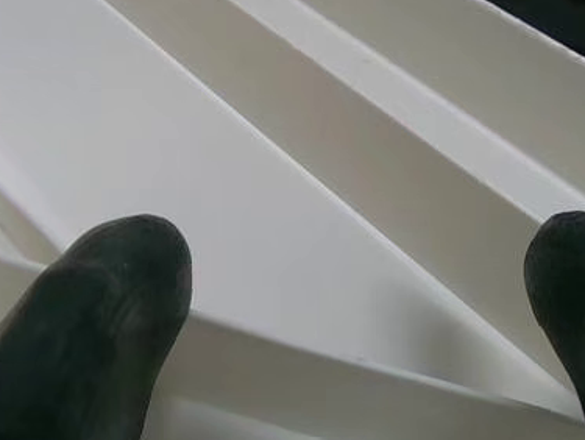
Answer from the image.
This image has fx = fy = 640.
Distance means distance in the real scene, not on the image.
How far is point (400, 31) to point (239, 155)? Roughly is fine. Reply in plain English. -> That's roughly 6 centimetres.
distance from point (289, 169) to point (191, 60)? Roughly is fine. Reply in plain English. -> About 5 centimetres.
How far off is point (289, 169) from whoever took this picture? Roughly is fine. Reply in plain English. -> Point (289, 169) sits about 17 centimetres away.
If I drew a straight line from point (518, 177) to point (323, 92), how long would it be? Roughly is fine. Reply in plain English. -> Looks like 5 centimetres.
What's the depth of point (518, 177) in this frame? Roughly is fine. Reply in plain English. -> Looks like 15 centimetres.
